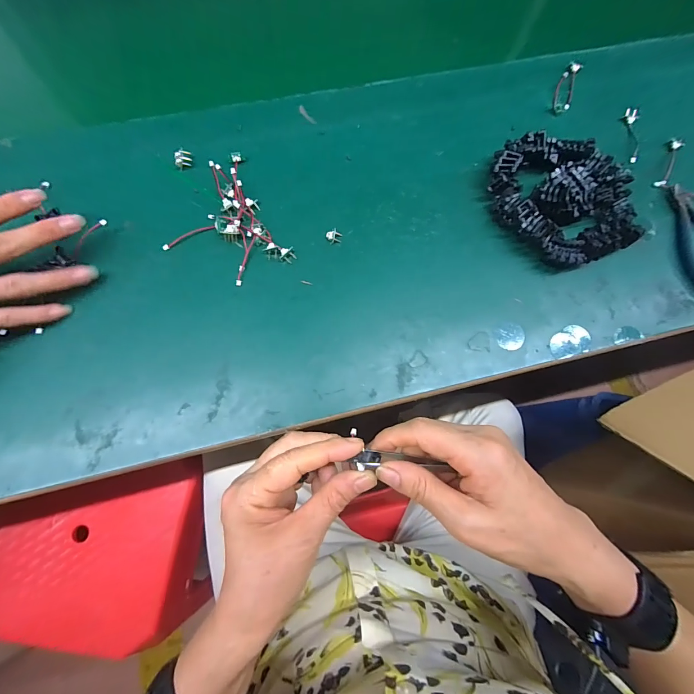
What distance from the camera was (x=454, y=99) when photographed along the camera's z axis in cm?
37.4

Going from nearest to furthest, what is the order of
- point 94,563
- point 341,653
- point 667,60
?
1. point 341,653
2. point 667,60
3. point 94,563

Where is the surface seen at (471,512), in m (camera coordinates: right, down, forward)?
(0.074, 0.098, 0.199)

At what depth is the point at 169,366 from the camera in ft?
0.977

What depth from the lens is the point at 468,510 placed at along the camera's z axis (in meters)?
0.200

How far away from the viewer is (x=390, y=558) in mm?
348

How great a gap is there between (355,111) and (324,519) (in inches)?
15.62

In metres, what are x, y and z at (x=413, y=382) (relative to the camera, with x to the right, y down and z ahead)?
(0.059, 0.032, 0.301)

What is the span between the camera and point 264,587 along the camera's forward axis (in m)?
0.199

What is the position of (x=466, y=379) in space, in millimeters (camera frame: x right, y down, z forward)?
(108, 29, 304)

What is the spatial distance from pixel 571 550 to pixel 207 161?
0.441 metres

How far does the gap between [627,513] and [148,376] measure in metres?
0.597

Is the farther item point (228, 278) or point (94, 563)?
point (94, 563)

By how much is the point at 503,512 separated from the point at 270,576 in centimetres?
14.3

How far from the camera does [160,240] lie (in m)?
0.323

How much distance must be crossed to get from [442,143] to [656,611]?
1.388 feet

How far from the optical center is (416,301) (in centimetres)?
32.0

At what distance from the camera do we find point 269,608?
0.200m

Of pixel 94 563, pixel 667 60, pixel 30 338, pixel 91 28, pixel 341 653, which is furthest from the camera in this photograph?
pixel 91 28

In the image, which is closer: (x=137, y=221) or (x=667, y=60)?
(x=137, y=221)

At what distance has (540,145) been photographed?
33.5 cm

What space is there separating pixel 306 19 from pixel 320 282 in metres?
0.408

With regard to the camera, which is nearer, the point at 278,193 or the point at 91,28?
the point at 278,193
